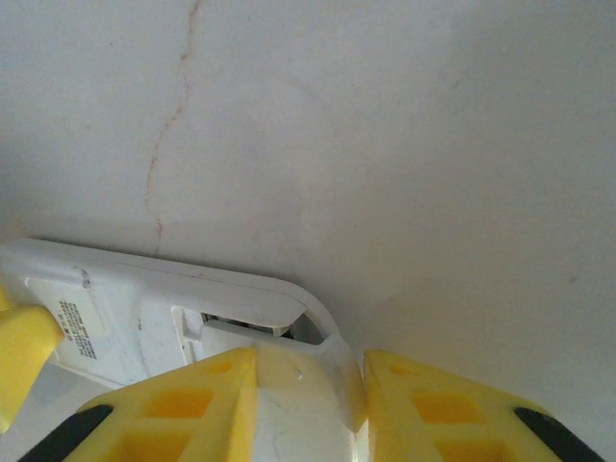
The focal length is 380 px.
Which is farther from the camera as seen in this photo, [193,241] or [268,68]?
[193,241]

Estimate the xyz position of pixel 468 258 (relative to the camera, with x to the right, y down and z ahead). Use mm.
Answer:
(33, 6, 78)

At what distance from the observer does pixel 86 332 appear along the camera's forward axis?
0.132m

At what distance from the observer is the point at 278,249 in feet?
0.327

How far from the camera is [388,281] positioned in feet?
0.290

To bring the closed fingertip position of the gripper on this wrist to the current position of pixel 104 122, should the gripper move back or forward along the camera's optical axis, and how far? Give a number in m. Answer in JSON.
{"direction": "forward", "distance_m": 0.018}

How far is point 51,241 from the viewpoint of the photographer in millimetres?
152

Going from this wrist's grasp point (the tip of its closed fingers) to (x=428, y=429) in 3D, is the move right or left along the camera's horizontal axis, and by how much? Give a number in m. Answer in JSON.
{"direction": "right", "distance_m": 0.018}

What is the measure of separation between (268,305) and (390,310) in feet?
0.096

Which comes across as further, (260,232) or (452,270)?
(260,232)

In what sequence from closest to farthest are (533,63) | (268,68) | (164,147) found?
(533,63) → (268,68) → (164,147)

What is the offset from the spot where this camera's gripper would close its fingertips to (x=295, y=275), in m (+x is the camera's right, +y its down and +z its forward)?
(-0.004, -0.022, 0.007)

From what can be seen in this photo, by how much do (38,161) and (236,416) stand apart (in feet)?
0.402

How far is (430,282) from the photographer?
84 mm

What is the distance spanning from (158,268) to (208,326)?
0.093ft

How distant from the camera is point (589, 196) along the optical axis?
0.064 metres

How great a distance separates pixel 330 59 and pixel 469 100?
1.10 inches

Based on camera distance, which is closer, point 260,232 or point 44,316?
point 260,232

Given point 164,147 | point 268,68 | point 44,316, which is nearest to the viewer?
point 268,68

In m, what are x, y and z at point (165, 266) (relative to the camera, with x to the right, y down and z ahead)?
(-0.042, 0.010, 0.112)

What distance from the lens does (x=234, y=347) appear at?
0.092 meters

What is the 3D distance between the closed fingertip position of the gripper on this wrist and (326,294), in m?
0.018

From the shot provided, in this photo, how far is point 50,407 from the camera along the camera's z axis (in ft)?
0.745

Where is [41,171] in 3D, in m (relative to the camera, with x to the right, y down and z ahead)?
(-0.097, -0.022, 0.137)

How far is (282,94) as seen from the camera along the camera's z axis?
0.273ft

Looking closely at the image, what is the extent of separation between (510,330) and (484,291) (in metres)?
0.010

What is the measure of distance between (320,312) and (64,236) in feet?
0.371
